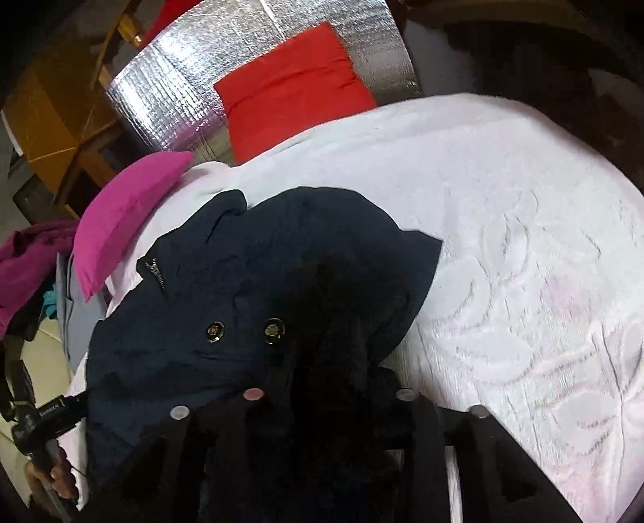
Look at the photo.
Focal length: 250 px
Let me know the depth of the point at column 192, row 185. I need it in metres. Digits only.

0.448

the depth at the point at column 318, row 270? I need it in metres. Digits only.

0.143

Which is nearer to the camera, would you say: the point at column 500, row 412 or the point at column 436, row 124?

point at column 500, row 412

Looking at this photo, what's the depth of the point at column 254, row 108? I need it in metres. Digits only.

0.514

